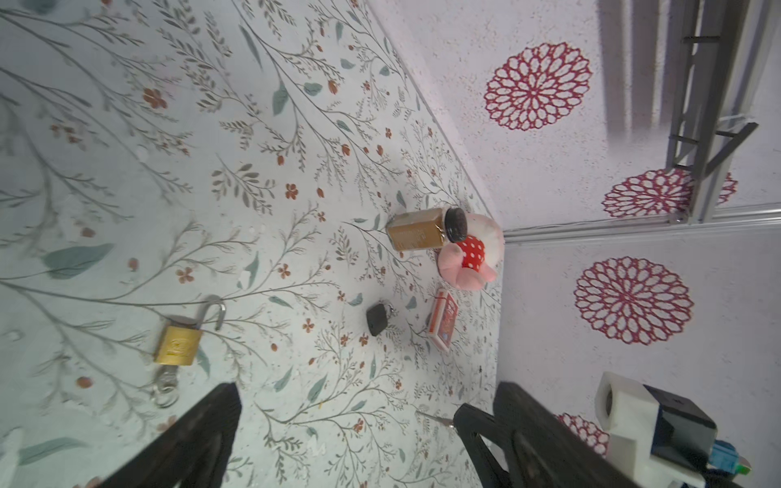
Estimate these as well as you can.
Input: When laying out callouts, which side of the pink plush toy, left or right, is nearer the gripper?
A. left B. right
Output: A. left
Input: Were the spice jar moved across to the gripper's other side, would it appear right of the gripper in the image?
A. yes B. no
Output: B. no
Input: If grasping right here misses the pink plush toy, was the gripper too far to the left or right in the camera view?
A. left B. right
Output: A. left
